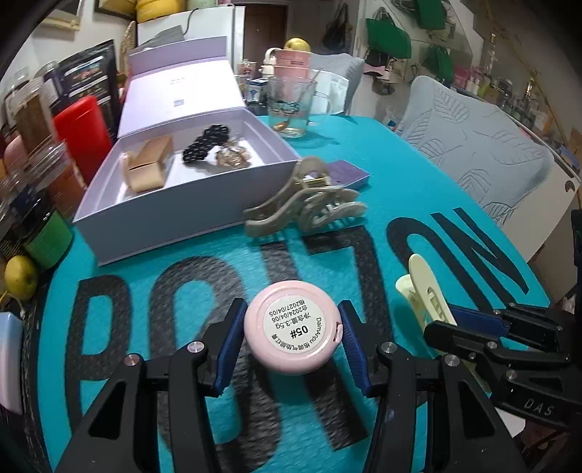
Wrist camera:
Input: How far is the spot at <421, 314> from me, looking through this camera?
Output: 0.133 metres
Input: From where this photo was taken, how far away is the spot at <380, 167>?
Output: 0.319 metres
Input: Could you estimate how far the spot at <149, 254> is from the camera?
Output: 0.181 metres
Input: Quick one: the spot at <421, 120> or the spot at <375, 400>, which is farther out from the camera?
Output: the spot at <421, 120>
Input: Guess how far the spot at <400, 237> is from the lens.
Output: 0.217 metres
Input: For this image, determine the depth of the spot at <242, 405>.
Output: 0.109 metres
